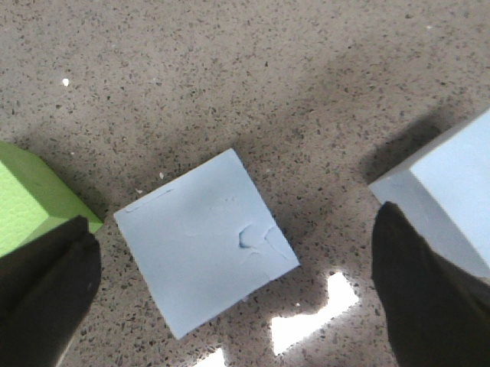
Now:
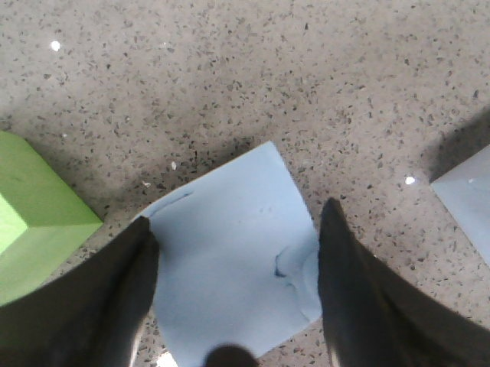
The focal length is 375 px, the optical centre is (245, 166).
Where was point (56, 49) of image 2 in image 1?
[66, 85]
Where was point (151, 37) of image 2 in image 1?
[143, 74]
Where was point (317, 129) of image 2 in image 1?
[277, 144]
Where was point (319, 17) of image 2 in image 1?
[276, 56]
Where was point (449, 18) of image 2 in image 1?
[378, 56]
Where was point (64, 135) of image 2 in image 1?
[72, 153]
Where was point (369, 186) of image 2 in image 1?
[319, 189]
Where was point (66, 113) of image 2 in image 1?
[74, 135]
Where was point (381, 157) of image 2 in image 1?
[328, 165]
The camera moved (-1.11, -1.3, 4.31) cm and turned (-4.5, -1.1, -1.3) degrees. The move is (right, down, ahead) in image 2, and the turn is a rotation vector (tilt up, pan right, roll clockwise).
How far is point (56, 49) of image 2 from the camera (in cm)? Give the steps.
Same point in image 1: (66, 85)
Lens distortion: small
Corrected for the turn = (66, 85) rotated by (4.5, 1.1, 1.3) degrees = (73, 50)
Shift in x = 73 − 56 = 17 px
Pixels from centre = 73 − 245 = -172 px
Depth = (focal length × move right − pixels from centre × move ahead) / shift = (375 × (-1.11) − (-172) × 4.31) / 17 = (-416.25 − (-741.32)) / 17 = 325.07 / 17 = 19.1 cm
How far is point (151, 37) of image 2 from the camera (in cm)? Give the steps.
Same point in image 1: (143, 74)
Lens distortion: small
Corrected for the turn = (143, 74) rotated by (4.5, 1.1, 1.3) degrees = (151, 40)
Shift in y = 40 − 37 = 3 px, too small to triangulate
Estimated depth ≈ 19.2 cm
